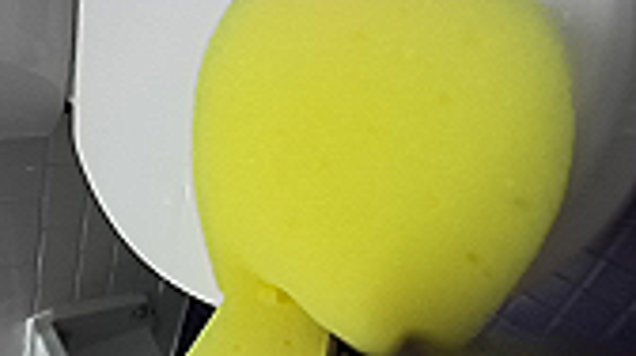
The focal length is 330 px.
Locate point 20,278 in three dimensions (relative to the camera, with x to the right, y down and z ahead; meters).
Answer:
(-0.632, 0.214, 0.719)

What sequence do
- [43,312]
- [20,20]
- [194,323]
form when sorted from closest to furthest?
[20,20], [43,312], [194,323]

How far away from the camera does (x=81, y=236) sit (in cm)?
77.2

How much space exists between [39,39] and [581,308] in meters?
0.791

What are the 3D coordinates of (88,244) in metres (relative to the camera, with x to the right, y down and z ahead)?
(-0.533, 0.154, 0.797)

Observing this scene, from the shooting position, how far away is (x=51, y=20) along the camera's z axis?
16.02 inches

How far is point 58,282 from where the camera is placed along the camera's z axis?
78.7 cm

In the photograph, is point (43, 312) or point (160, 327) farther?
point (160, 327)

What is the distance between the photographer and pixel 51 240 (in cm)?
72.8

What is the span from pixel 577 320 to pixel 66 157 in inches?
36.32

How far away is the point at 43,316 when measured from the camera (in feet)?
2.603

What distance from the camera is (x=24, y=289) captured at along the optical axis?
73.8cm

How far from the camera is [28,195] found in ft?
2.140

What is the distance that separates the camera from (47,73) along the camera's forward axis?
1.414 ft

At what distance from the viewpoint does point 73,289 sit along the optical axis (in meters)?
0.824

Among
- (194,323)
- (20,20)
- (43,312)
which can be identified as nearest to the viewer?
(20,20)

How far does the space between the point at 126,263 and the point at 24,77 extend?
24.16 inches

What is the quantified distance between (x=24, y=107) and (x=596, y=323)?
32.46 inches

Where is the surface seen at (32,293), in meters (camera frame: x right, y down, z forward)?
(-0.636, 0.259, 0.753)

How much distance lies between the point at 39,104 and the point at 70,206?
1.151 ft

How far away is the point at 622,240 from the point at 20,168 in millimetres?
975

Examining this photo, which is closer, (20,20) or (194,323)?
(20,20)
